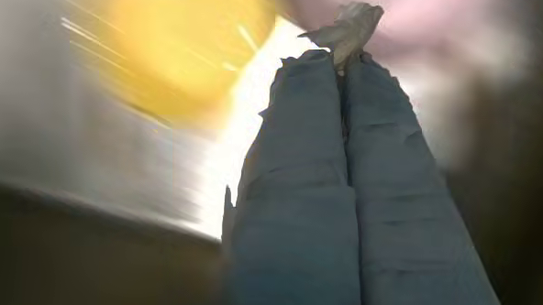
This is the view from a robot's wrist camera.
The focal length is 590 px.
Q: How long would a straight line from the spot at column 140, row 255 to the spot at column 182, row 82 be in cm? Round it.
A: Approx. 14 centimetres
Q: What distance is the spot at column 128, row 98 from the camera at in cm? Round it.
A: Approx. 37 centimetres
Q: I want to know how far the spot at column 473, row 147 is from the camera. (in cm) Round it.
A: Approx. 38 centimetres
